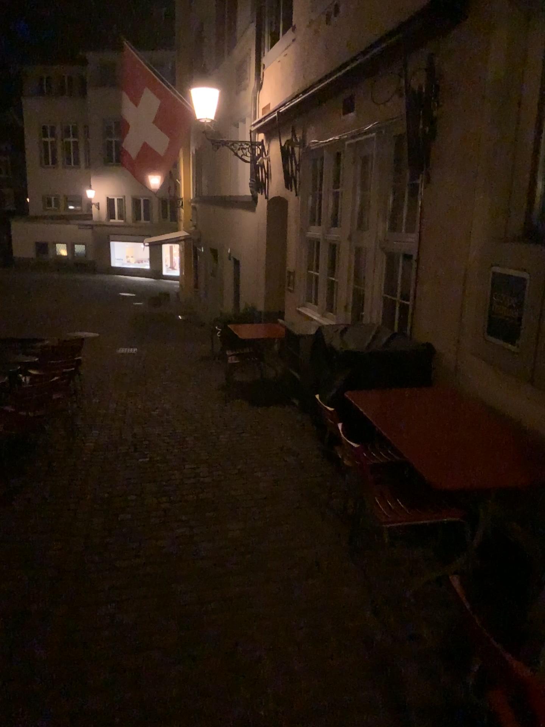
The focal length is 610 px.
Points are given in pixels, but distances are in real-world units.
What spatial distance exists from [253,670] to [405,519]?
2.99 feet

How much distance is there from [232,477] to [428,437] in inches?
74.1

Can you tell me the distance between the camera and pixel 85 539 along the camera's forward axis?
3.49 meters

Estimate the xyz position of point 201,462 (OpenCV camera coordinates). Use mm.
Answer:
(-557, 856, 4824)

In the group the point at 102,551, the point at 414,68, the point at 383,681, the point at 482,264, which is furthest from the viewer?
the point at 414,68

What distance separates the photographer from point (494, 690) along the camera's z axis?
1.48 m

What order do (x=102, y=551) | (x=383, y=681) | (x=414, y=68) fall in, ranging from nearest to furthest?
(x=383, y=681)
(x=102, y=551)
(x=414, y=68)

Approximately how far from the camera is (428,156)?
176 inches

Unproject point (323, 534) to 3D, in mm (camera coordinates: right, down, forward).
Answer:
(307, 1048, 3557)

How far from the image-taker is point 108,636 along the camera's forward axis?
2.59 metres

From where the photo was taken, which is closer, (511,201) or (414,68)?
(511,201)

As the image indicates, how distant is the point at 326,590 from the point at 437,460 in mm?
829

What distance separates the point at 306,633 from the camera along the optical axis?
8.44 feet

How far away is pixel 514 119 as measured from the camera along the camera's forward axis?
11.2 ft

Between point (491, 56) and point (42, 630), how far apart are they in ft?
12.7

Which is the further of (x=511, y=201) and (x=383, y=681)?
(x=511, y=201)

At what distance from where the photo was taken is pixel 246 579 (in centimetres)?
303

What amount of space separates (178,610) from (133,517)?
1.14m

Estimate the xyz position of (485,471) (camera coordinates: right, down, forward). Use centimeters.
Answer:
(95, 51, 268)

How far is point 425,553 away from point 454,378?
141 centimetres

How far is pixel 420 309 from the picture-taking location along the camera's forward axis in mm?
4770

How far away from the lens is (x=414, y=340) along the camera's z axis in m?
4.86
